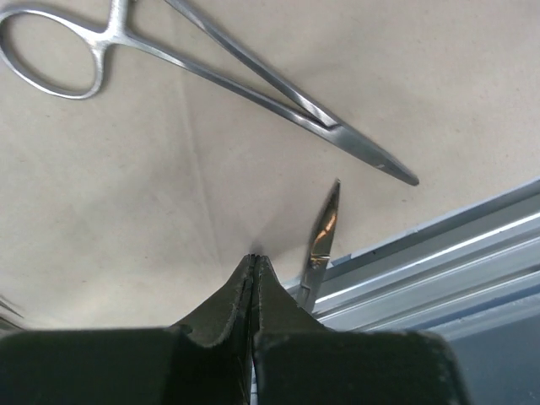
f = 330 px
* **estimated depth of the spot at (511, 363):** 23.8 cm
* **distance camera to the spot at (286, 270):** 15.9 cm
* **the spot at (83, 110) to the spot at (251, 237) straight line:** 7.8 cm
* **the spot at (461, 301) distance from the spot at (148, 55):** 19.7 cm
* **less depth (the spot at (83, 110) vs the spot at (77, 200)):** the spot at (83, 110)
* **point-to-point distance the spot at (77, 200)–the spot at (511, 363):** 29.8 cm
